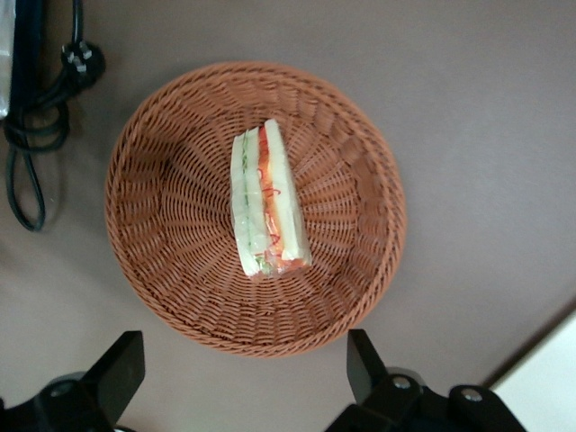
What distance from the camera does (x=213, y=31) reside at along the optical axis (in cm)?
34.3

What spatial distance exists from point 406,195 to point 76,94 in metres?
0.362

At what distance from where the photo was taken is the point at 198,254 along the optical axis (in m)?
0.405

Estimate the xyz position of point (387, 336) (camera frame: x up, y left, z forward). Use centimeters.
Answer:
(-13.6, -11.4, 41.0)

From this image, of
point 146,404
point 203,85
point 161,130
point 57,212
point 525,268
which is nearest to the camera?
point 203,85

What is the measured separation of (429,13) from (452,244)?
0.225m

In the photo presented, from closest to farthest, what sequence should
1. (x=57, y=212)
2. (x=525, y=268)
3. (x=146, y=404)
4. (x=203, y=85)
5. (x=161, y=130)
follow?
(x=203, y=85) < (x=161, y=130) < (x=525, y=268) < (x=57, y=212) < (x=146, y=404)

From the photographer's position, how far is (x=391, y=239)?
12.53 inches

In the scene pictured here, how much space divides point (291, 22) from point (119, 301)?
384mm

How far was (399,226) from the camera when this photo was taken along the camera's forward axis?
0.317 metres

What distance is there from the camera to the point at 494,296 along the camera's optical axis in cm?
38.0

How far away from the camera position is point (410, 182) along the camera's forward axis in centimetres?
35.8

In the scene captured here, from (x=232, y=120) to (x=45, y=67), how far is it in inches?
8.34

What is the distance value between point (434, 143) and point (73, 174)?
15.74 inches

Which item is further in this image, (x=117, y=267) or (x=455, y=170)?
(x=117, y=267)

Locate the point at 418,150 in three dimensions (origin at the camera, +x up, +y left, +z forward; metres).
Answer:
(0.070, -0.128, 0.349)

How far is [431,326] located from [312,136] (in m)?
0.254

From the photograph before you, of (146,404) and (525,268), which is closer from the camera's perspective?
(525,268)

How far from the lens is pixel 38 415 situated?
90 millimetres

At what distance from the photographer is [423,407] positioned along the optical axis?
98 mm

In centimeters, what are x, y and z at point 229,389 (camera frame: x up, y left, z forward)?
(-22.4, 8.0, 46.1)

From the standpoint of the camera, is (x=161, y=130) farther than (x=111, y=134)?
No

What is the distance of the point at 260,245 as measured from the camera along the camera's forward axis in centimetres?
26.4
